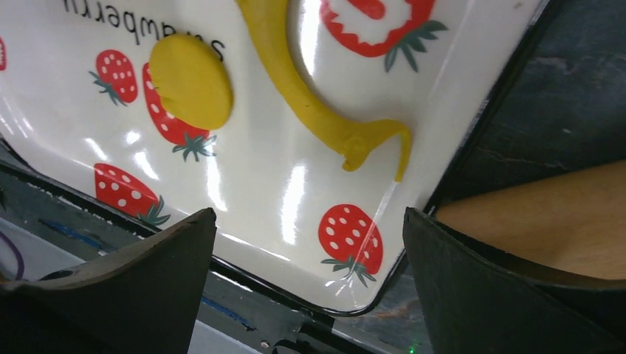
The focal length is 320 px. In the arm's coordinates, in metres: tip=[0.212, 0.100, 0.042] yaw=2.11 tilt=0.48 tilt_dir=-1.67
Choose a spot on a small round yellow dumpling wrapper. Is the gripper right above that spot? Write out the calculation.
Small round yellow dumpling wrapper: pixel (187, 70)
Where the gripper would land: (333, 176)
Gap right in the picture: about -0.081 m
Gap up in the picture: about 0.051 m
Picture right, in the arm's axes = (cos(yaw), sin(yaw)) = (cos(2.11), sin(2.11)) = (-0.513, 0.858)
Picture up, in the arm's axes = (-sin(yaw), cos(yaw)) = (-0.858, -0.513)
Move = gap right * picture right + gap up * picture up = -0.081 * (-0.513, 0.858) + 0.051 * (-0.858, -0.513) = (-0.002, -0.096) m
New position = tip + move = (0.212, 0.100) + (-0.002, -0.096) = (0.210, 0.004) m
Distance to move = sqrt((-0.002)^2 + (-0.096)^2) = 0.096 m
Lined up (within 0.02 m)? 0.096 >= 0.02, so no
